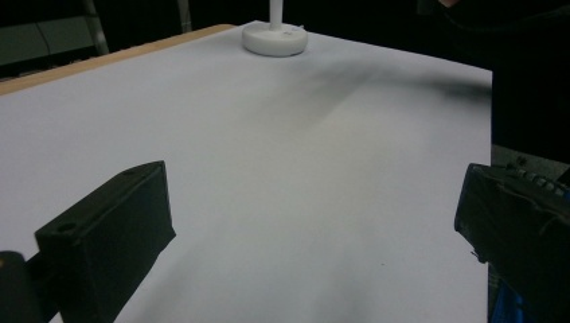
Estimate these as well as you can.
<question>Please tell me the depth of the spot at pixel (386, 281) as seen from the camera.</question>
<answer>18.1cm</answer>
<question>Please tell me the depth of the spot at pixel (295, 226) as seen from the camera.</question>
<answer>21.1cm</answer>
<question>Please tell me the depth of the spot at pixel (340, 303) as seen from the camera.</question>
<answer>16.8cm</answer>
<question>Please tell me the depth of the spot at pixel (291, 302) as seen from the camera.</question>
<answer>16.7cm</answer>
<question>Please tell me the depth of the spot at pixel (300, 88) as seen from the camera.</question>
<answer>40.0cm</answer>
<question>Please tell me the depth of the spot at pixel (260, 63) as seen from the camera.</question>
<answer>46.6cm</answer>
